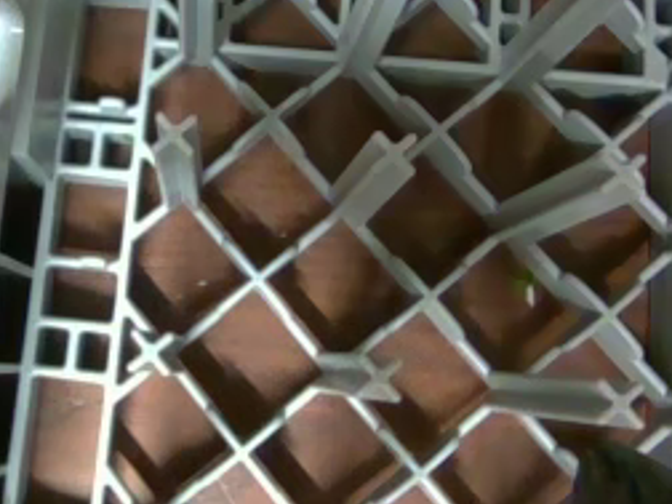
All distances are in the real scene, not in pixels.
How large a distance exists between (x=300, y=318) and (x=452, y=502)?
0.246 ft

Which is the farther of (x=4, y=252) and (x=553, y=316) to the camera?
(x=553, y=316)

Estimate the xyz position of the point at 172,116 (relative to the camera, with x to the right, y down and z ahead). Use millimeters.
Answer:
(-57, -47, 296)

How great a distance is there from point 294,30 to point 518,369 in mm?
135

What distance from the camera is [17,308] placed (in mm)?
269

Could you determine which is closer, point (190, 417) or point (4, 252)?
point (4, 252)

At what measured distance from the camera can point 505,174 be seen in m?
0.31

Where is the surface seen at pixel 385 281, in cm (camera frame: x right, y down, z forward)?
(1.5, 1.0, 30.2)

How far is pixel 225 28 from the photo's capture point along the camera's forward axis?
0.960 ft

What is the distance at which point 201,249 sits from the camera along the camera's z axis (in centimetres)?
29.4

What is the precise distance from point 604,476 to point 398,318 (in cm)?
18.0

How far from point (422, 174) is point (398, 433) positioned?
8.6cm

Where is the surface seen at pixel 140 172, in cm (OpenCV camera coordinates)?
(-6.5, -2.6, 28.1)

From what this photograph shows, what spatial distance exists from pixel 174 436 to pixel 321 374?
0.05m

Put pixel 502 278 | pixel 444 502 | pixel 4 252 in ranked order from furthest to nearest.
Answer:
pixel 502 278, pixel 444 502, pixel 4 252

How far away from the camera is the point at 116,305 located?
0.27 m

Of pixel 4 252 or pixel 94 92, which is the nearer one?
pixel 4 252

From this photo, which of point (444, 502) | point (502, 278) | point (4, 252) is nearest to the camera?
point (4, 252)

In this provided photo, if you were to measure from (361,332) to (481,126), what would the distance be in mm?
81

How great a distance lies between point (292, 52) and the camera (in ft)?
0.96

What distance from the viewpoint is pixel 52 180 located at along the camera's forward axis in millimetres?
273

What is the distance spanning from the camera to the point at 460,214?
306 millimetres

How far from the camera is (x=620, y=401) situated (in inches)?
8.42
